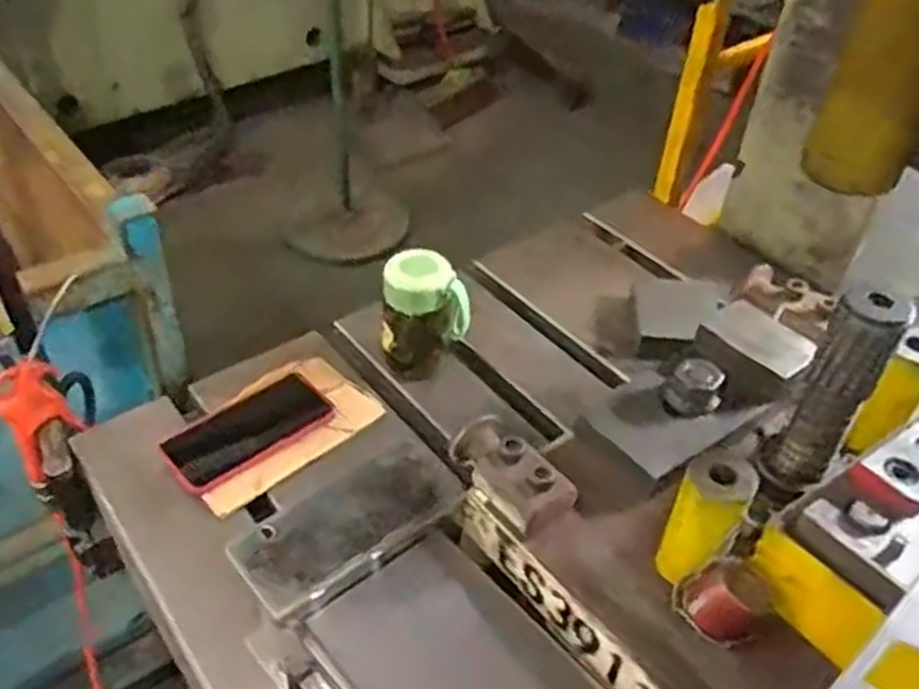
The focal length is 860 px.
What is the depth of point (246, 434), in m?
0.817
